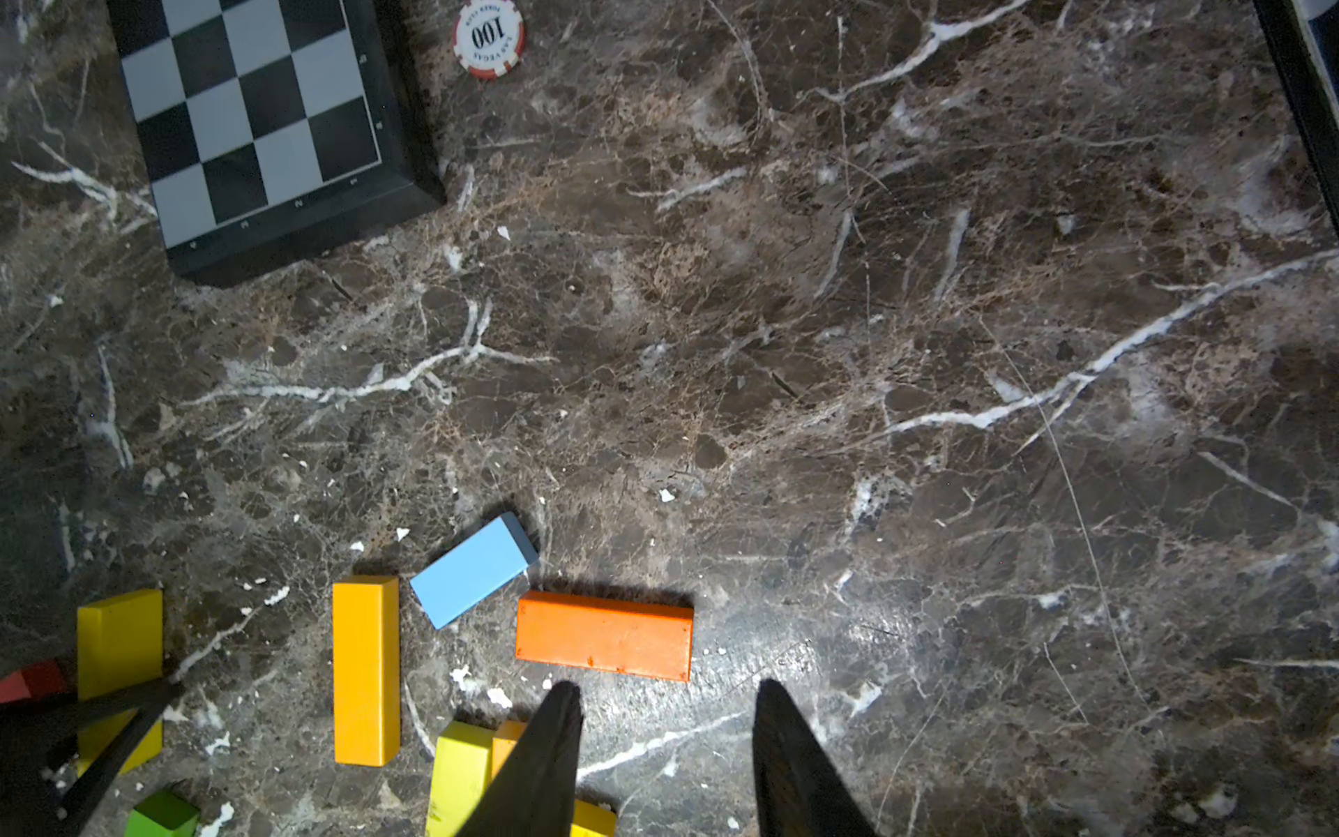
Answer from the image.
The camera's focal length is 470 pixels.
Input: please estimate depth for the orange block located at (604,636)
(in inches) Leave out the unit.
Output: 9.0
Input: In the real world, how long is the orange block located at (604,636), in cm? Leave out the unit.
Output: 8.8
